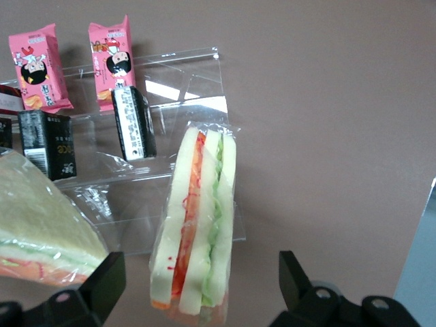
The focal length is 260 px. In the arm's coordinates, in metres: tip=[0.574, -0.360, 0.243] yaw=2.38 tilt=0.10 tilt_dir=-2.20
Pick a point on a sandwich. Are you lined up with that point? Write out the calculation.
Sandwich: at (198, 231)
Going straight down, the gripper lands at: (207, 242)
Offset right in the image ≈ -0.006 m
Offset up in the image ≈ 0.006 m
Image right, in the arm's axes = (cos(yaw), sin(yaw)) = (cos(2.38), sin(2.38)) = (-0.724, 0.690)
Image up, in the arm's axes = (-sin(yaw), cos(yaw)) = (-0.690, -0.724)
Move = offset right * image right + offset up * image up = -0.006 * (-0.724, 0.690) + 0.006 * (-0.690, -0.724) = (0.000, -0.008) m
Goal = tip + move = (0.574, -0.360) + (0.000, -0.008) = (0.574, -0.368) m
Distance to move = sqrt(0.000^2 + (-0.008)^2) = 0.008 m
Lined up (within 0.02 m)? 0.008 < 0.02, so yes
